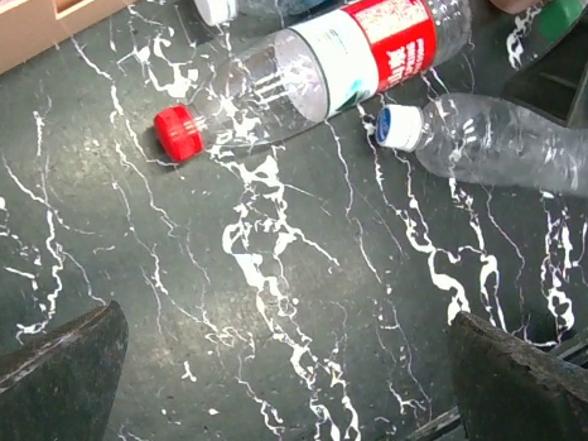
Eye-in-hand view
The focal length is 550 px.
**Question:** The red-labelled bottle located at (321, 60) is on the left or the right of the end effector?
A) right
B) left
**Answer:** A)

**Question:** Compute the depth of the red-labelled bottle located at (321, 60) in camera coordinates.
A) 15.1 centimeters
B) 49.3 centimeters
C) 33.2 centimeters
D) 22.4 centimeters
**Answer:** C)

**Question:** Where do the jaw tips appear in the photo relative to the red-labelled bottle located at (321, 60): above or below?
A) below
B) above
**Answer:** A)

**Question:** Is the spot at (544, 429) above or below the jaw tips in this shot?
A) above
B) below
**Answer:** B)

